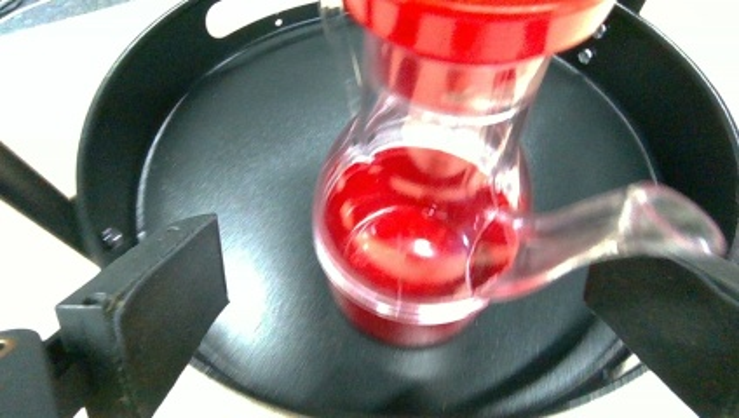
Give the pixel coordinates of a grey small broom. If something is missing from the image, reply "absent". absent
